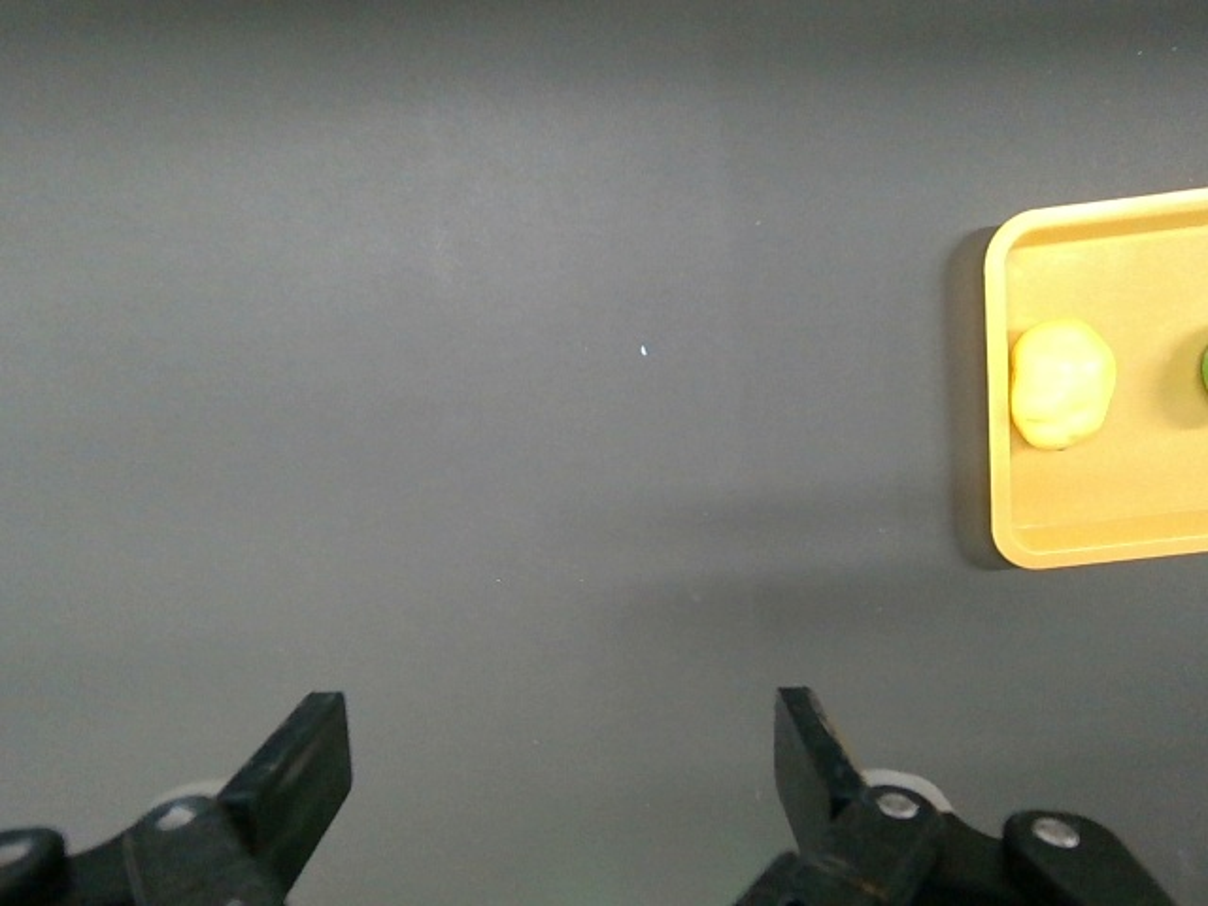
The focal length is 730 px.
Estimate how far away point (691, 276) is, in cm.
54.4
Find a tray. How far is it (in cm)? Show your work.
Position in the image: (1122, 265)
Endpoints: (1096, 202), (1096, 561)
Size in pixels = 561 - 202 = 359 px
Actual size ~ 26.2 cm
Depth = focal length * actual size / size in pixels = 730 * 26.2 / 359 = 53.3 cm
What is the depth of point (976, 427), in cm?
56.0
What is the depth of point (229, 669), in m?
0.608
